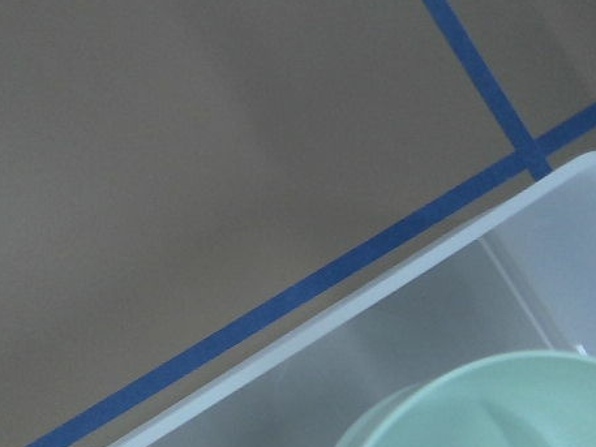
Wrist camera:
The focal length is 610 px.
Distance from the spot at (81, 132) to the spot at (566, 445)?
1. 9.2 centimeters
2. 23.9 centimeters
3. 14.8 centimeters
4. 5.7 centimeters
2.
How far back from the lens is the spot at (566, 445)?
1. 12.0 centimeters
2. 21.5 centimeters
2.
camera to the spot at (558, 213) distance pls
1. 8.4 centimeters
2. 23.9 centimeters
3. 40.3 centimeters
4. 14.2 centimeters
2.
camera to the spot at (321, 295) distance pls
1. 27.9 centimeters
2. 49.8 centimeters
1.
What is the true 3D distance from the spot at (558, 213) to the spot at (292, 412)?
1. 8.8 centimeters
2. 22.2 centimeters
3. 14.0 centimeters
4. 5.6 centimeters
3.
Please report the distance between the lens and the spot at (205, 154).
1. 28.3 centimeters
2. 18.1 centimeters
3. 11.5 centimeters
4. 7.4 centimeters
1.
